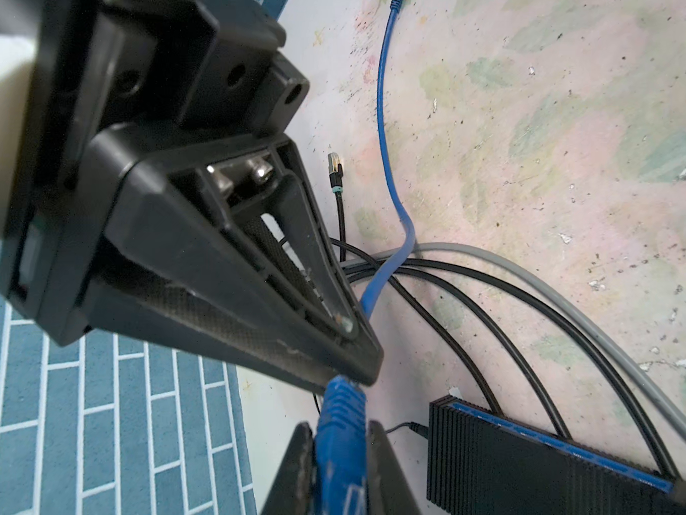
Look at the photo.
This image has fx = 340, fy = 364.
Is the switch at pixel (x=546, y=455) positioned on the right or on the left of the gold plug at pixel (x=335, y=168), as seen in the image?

right

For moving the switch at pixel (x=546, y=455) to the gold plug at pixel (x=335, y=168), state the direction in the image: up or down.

up

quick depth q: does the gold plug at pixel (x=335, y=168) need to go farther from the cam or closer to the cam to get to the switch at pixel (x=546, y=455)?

closer

